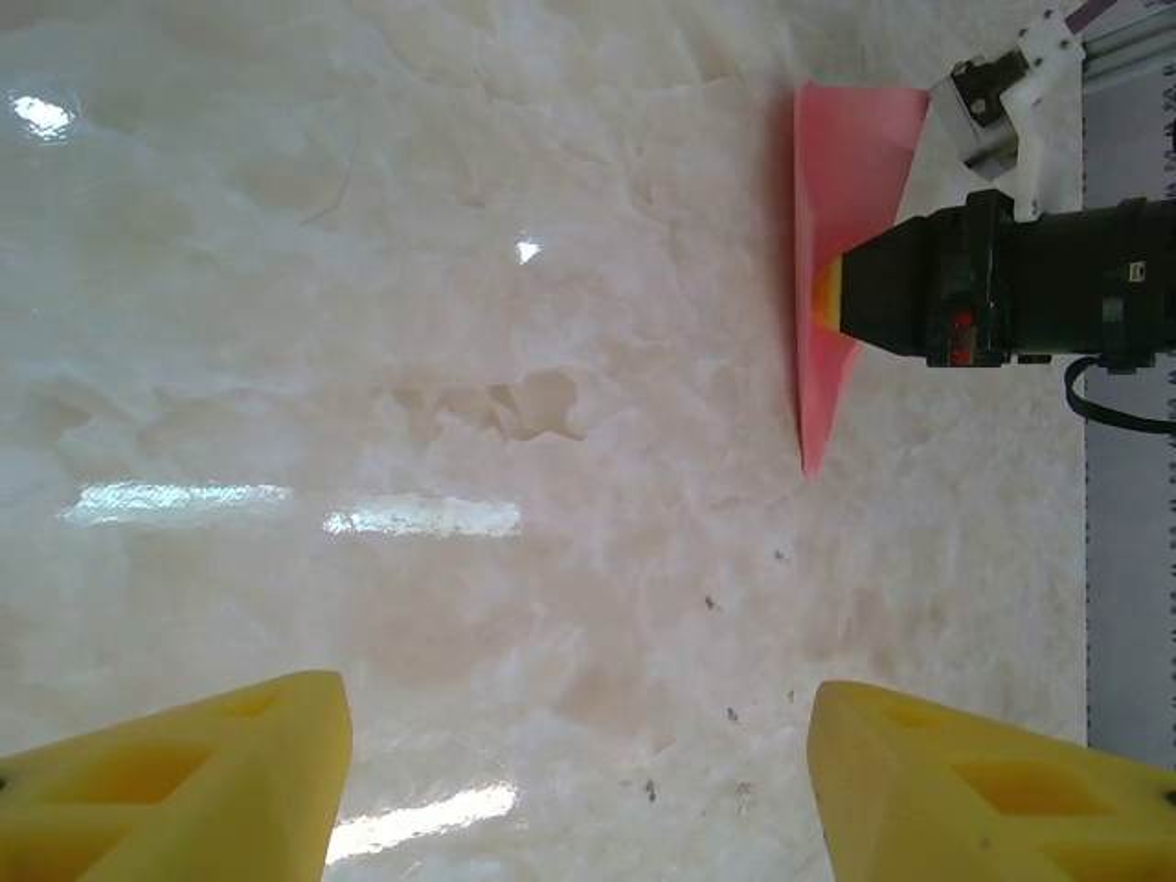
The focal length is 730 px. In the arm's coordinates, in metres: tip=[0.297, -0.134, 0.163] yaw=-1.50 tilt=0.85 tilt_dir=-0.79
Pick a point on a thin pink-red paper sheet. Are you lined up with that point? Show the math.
Thin pink-red paper sheet: at (855, 136)
Going straight down, the gripper lands at: (240, 586)
Error right in the image ≈ 0.261 m
Error up in the image ≈ 0.201 m
Image right, in the arm's axes = (cos(yaw), sin(yaw)) = (cos(-1.50), sin(-1.50)) = (0.071, -0.997)
Image up, in the arm's axes = (-sin(yaw), cos(yaw)) = (0.997, 0.071)
Move = error right * image right + error up * image up = 0.261 * (0.071, -0.997) + 0.201 * (0.997, 0.071) = (0.219, -0.246) m
New position = tip + move = (0.297, -0.134) + (0.219, -0.246) = (0.516, -0.380) m
Distance to move = sqrt(0.219^2 + (-0.246)^2) = 0.329 m
Lined up (within 0.02 m)? 0.329 >= 0.02, so no
